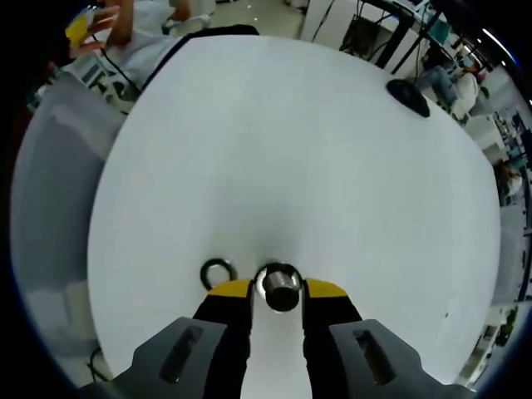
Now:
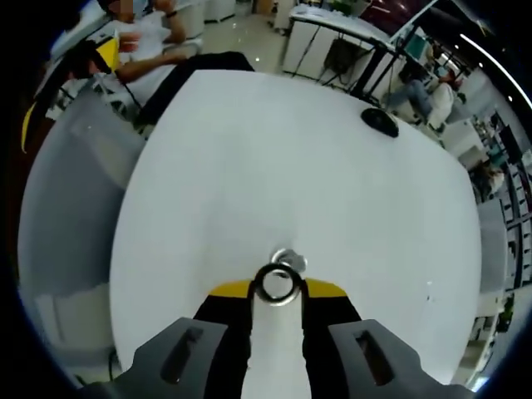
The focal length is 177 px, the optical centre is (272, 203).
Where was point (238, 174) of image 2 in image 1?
[227, 147]
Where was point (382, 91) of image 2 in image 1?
[406, 72]
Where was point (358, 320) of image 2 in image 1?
on the gripper
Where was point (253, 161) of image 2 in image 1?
[248, 130]
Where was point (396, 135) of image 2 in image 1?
[426, 114]
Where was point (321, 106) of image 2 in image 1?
[339, 71]
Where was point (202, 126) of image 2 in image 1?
[190, 92]
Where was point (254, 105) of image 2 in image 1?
[256, 66]
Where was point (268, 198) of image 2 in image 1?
[263, 178]
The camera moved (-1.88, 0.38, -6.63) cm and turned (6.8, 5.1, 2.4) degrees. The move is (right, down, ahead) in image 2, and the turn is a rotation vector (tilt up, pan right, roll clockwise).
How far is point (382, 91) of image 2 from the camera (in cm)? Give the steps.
Match in image 1: (406, 72)
Lens distortion: too large to triangulate
Depth by eye ≈ 136.3 cm
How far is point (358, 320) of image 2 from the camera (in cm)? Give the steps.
Match in image 1: it moves with the camera, so can't triangulate
Depth by eye ≈ 5.9 cm
